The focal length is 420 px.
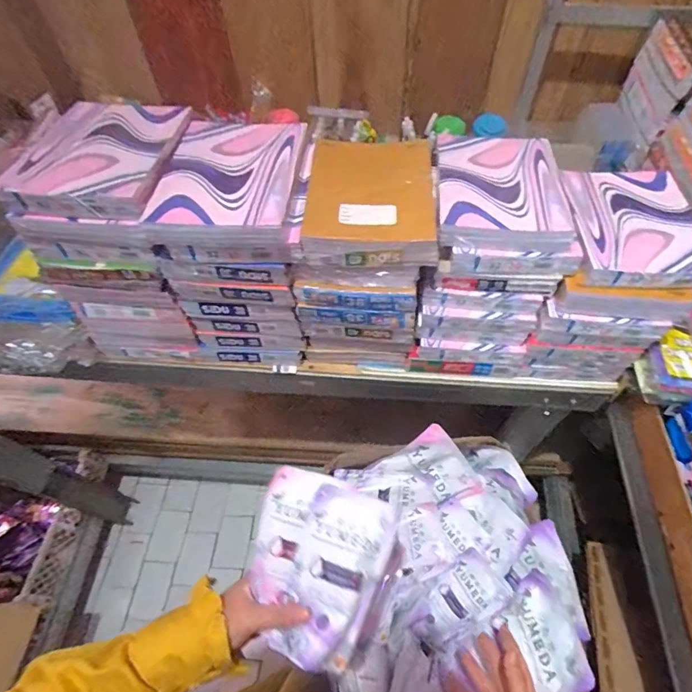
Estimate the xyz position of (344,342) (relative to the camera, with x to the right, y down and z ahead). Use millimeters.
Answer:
(0, -4, 645)

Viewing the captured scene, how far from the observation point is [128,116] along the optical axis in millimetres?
622

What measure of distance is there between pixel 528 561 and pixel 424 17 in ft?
3.379

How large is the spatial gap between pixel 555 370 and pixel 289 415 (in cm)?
76.8

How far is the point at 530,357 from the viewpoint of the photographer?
2.026 feet

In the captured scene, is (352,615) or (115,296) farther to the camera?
(115,296)

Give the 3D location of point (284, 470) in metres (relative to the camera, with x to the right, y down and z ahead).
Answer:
(-0.061, 0.127, 0.431)

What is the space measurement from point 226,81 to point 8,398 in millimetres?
1005

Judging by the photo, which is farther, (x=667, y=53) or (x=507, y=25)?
(x=507, y=25)

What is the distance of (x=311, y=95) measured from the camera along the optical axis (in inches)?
41.55

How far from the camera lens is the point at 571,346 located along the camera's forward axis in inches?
23.09

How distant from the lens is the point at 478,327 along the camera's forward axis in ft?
1.956

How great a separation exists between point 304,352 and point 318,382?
535mm

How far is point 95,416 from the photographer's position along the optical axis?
1244 mm

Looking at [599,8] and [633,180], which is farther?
[599,8]

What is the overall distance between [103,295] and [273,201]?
0.291 m

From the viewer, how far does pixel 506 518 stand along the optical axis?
580mm

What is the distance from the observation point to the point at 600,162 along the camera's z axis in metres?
0.823

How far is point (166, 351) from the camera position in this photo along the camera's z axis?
698 mm

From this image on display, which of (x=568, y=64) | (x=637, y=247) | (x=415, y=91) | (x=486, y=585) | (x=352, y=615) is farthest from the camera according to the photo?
(x=415, y=91)

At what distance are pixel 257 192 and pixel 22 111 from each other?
89.3 cm

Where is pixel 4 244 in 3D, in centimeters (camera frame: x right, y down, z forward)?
(-51.6, -15.2, 69.1)

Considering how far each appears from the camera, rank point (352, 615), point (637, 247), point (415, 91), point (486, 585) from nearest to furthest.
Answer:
1. point (352, 615)
2. point (637, 247)
3. point (486, 585)
4. point (415, 91)
